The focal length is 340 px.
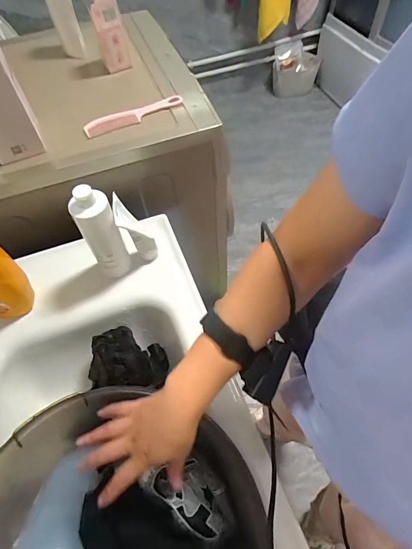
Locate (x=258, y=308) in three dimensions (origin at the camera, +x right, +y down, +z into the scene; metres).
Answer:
(0.054, 0.035, 0.356)

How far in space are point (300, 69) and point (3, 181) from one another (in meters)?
1.868

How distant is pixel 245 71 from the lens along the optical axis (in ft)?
6.073

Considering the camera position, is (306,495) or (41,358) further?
(306,495)

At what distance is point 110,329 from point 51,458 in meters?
0.222

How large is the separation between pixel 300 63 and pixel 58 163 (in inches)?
70.20

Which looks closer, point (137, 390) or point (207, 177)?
point (137, 390)

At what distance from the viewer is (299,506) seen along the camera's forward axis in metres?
1.120

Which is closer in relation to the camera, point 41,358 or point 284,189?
point 41,358

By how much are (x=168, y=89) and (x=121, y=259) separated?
1.790ft

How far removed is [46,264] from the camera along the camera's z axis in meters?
0.679

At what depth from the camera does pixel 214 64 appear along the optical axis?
1.762 metres

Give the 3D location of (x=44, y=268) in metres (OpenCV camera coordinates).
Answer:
(-0.317, -0.012, 0.674)

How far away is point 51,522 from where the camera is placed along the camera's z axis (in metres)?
0.499

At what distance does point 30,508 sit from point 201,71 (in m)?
1.895

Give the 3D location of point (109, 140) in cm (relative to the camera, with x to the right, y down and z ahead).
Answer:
(-18.9, -26.3, 67.5)

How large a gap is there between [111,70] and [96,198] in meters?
0.446

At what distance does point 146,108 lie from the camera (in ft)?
2.306

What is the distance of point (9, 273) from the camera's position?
551 mm

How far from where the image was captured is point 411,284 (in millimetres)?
218

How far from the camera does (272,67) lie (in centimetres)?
189.0

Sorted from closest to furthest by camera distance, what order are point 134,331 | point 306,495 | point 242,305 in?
point 242,305
point 134,331
point 306,495

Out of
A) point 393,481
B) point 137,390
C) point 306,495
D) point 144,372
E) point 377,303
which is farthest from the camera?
point 306,495
